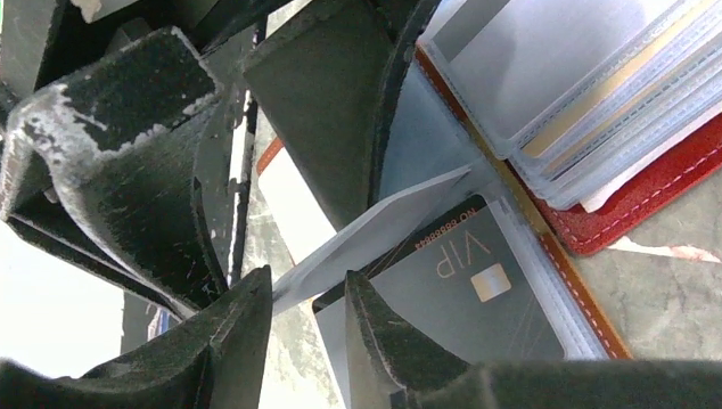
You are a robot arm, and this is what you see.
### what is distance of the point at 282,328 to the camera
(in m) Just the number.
0.228

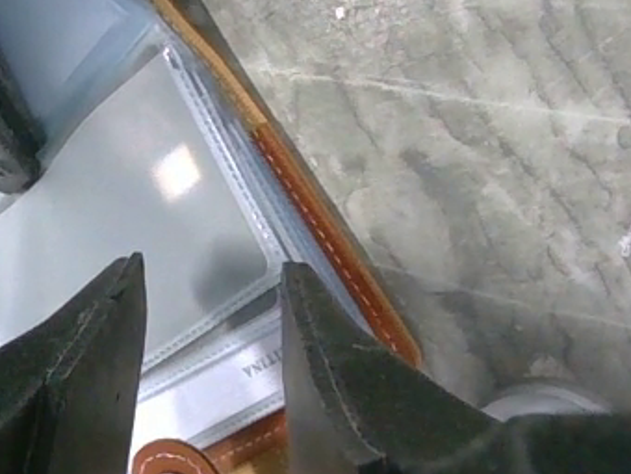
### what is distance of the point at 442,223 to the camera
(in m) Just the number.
0.153

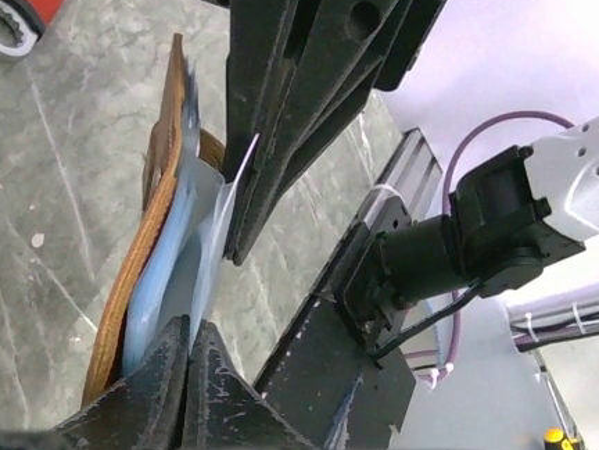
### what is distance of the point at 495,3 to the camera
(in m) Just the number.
0.681

